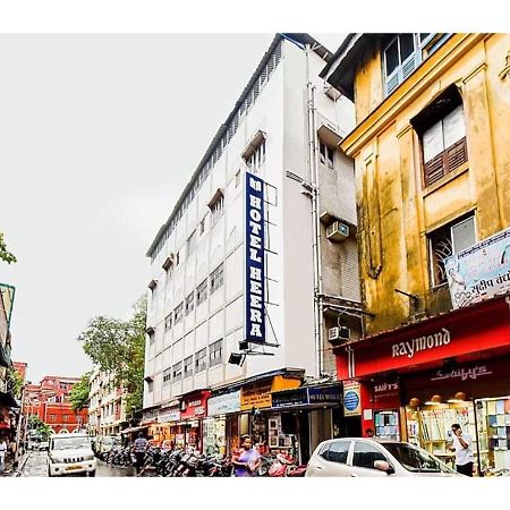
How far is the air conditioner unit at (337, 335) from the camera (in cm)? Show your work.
Edge pixels: (327, 334), (350, 334)
True size ≈ 30.8 cm
Apparent size = 350 − 327 = 23 px
Focal length ≈ 610 px
Distance = focal length × true size / apparent size = 610 × 30.8 / 23 = 816.9 cm
